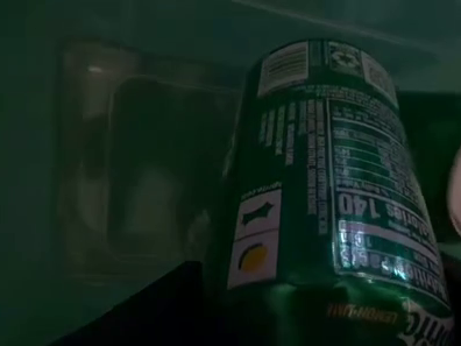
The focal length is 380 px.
Q: Is a green can in the frame? Return a boolean.
A: True
